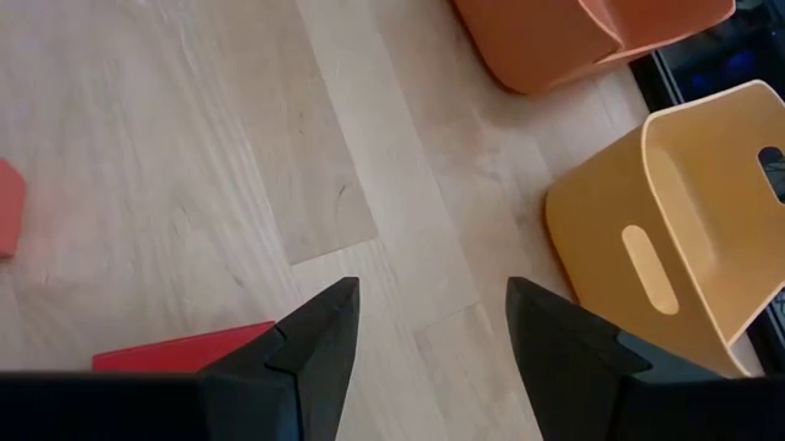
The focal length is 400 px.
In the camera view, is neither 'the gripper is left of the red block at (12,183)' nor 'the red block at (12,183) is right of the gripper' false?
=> no
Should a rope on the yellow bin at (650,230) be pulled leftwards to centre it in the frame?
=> yes
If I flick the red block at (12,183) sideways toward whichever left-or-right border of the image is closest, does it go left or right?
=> left
